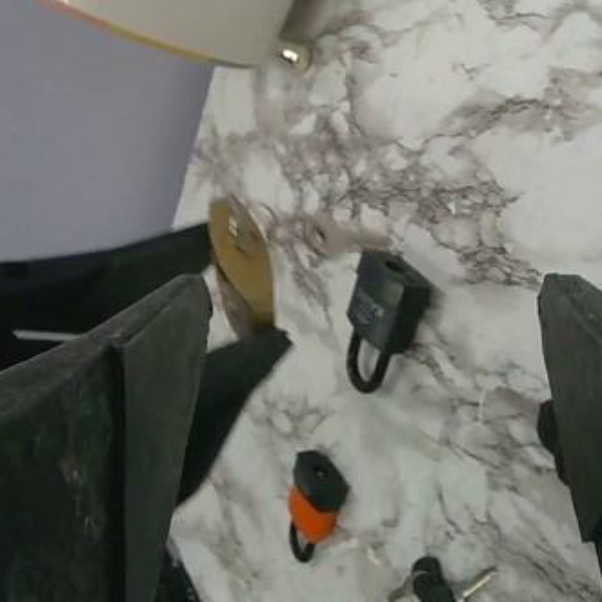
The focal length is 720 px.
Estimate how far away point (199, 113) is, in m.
0.84
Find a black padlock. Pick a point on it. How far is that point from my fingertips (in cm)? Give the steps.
Where the fingertips would meet: pixel (374, 286), depth ≈ 14.9 cm
Black padlock: pixel (390, 299), depth ≈ 43.3 cm
Forward = object depth − fingertip depth = 43.3 − 14.9 = 28.4 cm
Right of the fingertips ≈ -0.3 cm
Down from the fingertips ≈ 4.3 cm
Straight-line distance = √(forward² + right² + down²) = √(28.4² + (-0.3)² + 4.3²) = 28.7 cm
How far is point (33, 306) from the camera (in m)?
0.26
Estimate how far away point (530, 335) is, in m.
0.38
